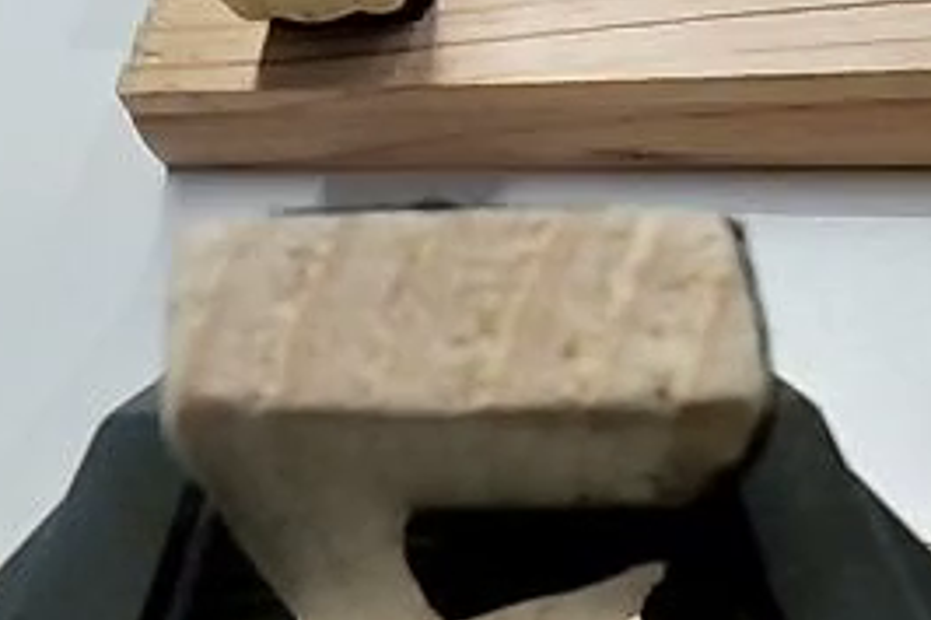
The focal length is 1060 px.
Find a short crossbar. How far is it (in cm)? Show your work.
Position in the image: (463, 394)
Endpoints: (192, 477), (741, 459)
Span in the image = √((741 - 192)² + (477 - 459)²) = 549 px
Actual span ≈ 3.1 cm
Distance from the camera = focal length · actual span / span in the image = 1060 · 3.1 / 549 = 6.0 cm
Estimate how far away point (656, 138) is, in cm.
19.8
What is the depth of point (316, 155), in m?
0.222
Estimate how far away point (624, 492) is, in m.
0.062
